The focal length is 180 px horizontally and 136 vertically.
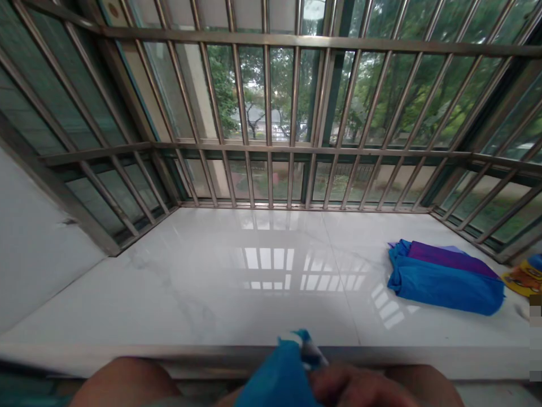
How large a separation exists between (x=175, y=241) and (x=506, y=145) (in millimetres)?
1672

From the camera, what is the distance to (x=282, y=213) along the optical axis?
102.4cm

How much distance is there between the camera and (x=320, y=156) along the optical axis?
78.0 centimetres

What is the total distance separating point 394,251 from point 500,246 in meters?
0.476

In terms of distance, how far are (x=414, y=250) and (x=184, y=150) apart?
3.613ft

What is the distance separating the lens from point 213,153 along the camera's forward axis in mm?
861

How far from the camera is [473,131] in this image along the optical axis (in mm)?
667

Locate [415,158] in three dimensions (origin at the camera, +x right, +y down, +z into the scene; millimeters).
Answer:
(657, -272, 707)

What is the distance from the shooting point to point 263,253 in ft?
4.394

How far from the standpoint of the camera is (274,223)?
1.095 meters

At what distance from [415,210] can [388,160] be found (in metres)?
0.467

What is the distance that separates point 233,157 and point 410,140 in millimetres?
785

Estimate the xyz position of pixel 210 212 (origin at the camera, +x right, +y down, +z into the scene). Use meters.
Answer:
(-0.332, 0.063, 1.042)

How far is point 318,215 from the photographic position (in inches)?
39.85

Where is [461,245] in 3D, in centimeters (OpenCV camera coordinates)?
(89.0, 26.1, 71.9)

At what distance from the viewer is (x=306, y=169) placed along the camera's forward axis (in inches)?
34.03

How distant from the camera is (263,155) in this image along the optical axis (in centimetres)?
88.3
